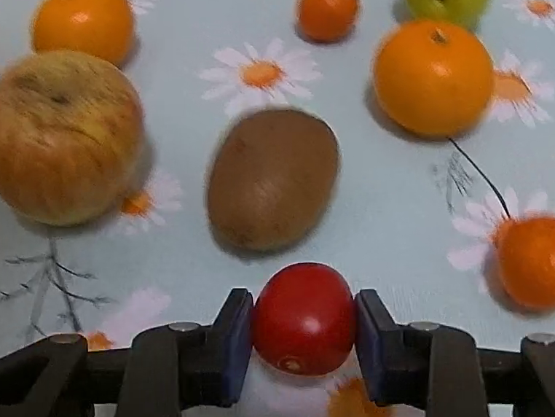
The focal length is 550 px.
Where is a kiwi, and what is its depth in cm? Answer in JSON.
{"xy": [274, 168], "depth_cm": 19.7}
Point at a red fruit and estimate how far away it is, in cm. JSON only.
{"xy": [306, 316], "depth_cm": 12.7}
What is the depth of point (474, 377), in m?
0.077
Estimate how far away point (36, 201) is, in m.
0.189
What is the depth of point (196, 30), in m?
0.321
